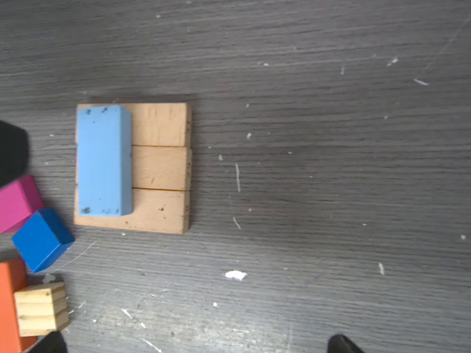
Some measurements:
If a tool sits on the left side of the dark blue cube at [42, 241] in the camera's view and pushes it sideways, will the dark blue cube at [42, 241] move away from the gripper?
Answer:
no
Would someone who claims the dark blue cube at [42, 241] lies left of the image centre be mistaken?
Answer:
no
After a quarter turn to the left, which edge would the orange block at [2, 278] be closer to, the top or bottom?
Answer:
bottom
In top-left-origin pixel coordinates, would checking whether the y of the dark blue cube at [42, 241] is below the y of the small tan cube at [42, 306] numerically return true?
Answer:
yes
